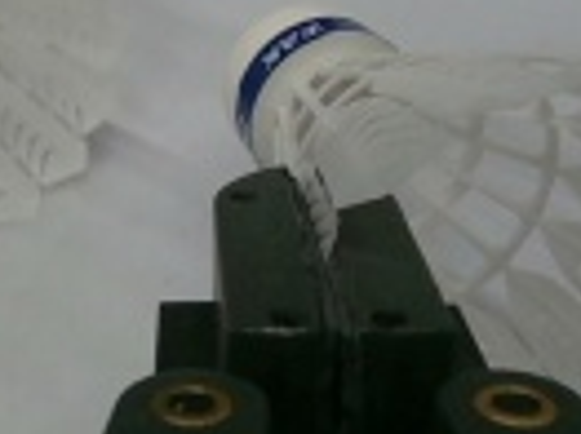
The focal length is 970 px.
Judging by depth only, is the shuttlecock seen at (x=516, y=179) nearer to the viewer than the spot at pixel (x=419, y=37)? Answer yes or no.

yes

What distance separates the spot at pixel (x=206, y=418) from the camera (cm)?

about 7.1 cm

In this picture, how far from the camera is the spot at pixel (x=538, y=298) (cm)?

about 12.4 cm

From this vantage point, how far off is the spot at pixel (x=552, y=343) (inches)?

about 4.8 in

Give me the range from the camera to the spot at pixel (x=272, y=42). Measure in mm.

about 150 mm

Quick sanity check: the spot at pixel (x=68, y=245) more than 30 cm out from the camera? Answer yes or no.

no

